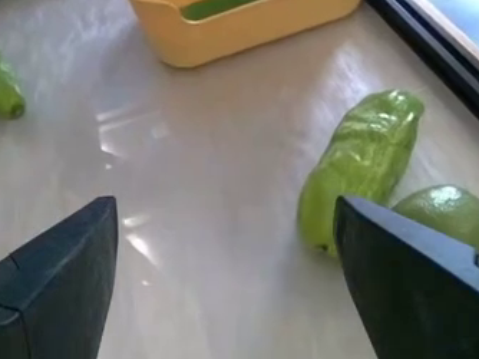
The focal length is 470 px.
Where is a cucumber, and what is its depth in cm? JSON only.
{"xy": [362, 164], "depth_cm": 25.4}
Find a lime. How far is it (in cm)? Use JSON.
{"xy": [445, 207], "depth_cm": 22.9}
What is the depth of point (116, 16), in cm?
45.4
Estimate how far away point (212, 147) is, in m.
0.33
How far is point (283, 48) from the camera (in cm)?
38.4
